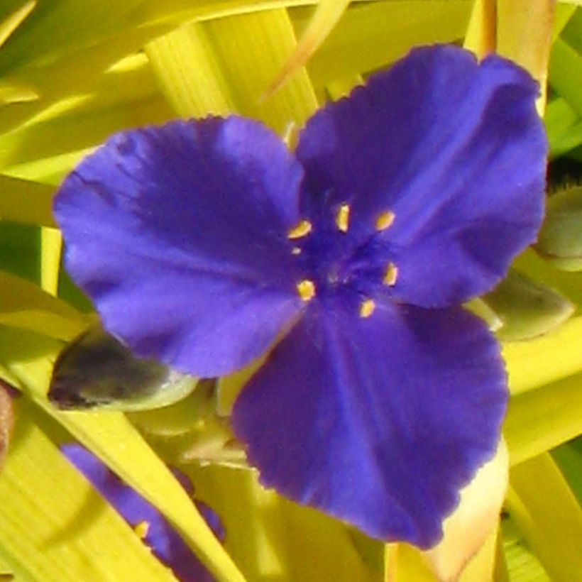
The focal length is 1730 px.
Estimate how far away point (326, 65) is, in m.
0.18
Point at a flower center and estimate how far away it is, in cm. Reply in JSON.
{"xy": [344, 257], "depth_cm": 14.3}
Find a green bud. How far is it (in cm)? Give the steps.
Pixel: (112, 377)
Endpoints: (54, 368), (193, 388)
Size in pixels = sqrt((193 - 54)^2 + (388 - 368)^2) = 140 px
Real size ≈ 1.1 cm
Distance from the camera = focal length * real size / size in pixels = 1730 * 1.1 / 140 = 13.6 cm
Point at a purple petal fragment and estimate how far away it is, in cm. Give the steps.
Pixel: (375, 414)
Endpoints: (239, 438), (505, 393)
Size in pixels = sqrt((505 - 239)^2 + (438 - 393)^2) = 270 px
Real size ≈ 2.2 cm
Distance from the camera = focal length * real size / size in pixels = 1730 * 2.2 / 270 = 14.1 cm
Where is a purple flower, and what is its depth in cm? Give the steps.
Pixel: (331, 277)
Endpoints: (90, 156), (502, 365)
Size in pixels = sqrt((502 - 90)^2 + (365 - 156)^2) = 462 px
Real size ≈ 3.7 cm
Distance from the camera = focal length * real size / size in pixels = 1730 * 3.7 / 462 = 13.9 cm
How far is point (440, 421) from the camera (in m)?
0.14
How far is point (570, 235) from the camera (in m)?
0.15
